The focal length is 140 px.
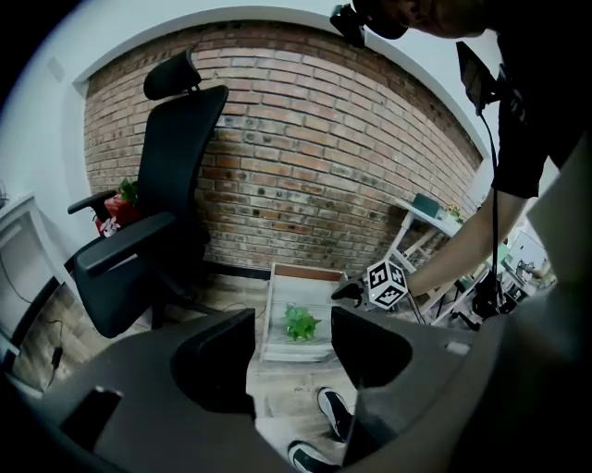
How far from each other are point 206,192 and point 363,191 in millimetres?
825

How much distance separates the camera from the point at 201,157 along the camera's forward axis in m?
0.371

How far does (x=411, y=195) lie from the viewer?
73.1cm

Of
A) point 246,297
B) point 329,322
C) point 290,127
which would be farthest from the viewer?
point 246,297

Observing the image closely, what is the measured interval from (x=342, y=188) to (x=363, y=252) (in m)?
0.500

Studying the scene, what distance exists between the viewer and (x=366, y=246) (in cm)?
90.8

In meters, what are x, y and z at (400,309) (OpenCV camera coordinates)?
(0.903, 0.628, 0.981)

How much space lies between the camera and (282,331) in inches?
14.86

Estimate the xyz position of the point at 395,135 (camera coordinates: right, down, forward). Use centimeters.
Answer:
(51.1, -52.8, 54.8)

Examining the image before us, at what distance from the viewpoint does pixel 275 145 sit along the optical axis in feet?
1.830

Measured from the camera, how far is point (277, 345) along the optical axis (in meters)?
0.373

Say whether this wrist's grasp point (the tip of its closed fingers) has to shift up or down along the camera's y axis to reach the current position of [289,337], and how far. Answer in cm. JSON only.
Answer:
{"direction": "down", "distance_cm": 25.0}

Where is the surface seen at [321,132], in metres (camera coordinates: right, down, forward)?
(0.110, -0.467, 0.542)

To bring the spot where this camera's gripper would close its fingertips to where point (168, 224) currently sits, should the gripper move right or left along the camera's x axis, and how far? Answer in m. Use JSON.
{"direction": "left", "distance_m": 0.300}

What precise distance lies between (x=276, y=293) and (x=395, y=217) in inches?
33.49

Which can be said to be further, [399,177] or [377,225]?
[377,225]

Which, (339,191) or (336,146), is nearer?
(336,146)

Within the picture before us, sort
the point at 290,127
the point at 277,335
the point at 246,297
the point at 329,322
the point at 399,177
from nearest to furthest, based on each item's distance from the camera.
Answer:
the point at 277,335 < the point at 329,322 < the point at 290,127 < the point at 399,177 < the point at 246,297

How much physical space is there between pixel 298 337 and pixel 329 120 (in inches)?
32.45

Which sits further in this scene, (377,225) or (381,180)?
(377,225)

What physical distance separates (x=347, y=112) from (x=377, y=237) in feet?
2.493

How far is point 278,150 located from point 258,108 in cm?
20.7

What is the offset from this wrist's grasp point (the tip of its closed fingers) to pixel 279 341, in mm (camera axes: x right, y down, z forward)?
(-58, 258, 251)

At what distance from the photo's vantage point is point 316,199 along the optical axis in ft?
2.319

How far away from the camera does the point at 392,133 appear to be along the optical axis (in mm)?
544

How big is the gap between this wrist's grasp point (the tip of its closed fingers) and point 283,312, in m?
0.402

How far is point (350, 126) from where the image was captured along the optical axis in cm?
52.9
